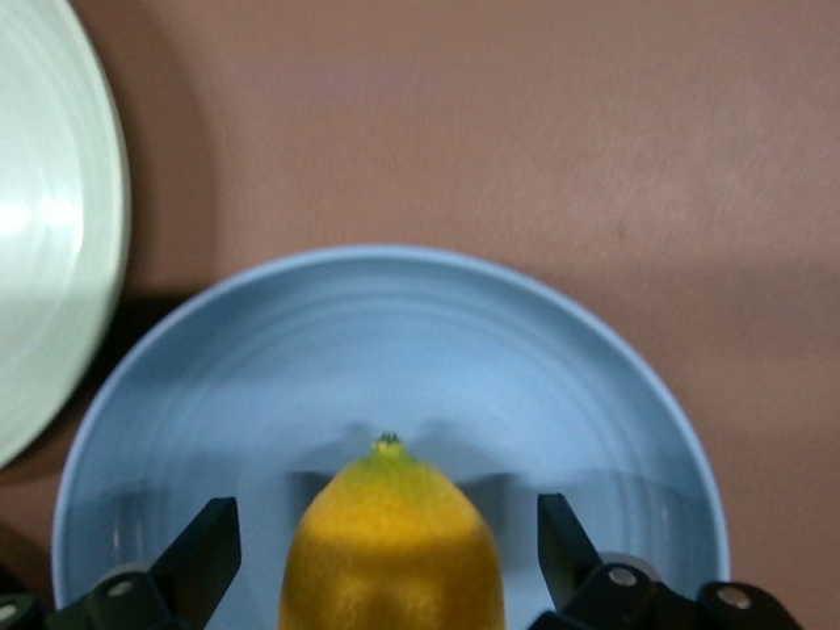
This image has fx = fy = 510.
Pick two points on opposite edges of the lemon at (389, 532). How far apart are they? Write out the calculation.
True span ≈ 5.2 cm
Opposite edges: (295, 532), (491, 532)
Span in the image = 491 − 295 = 196 px
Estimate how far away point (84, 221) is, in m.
0.151
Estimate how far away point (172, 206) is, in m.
0.164
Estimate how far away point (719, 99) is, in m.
0.154
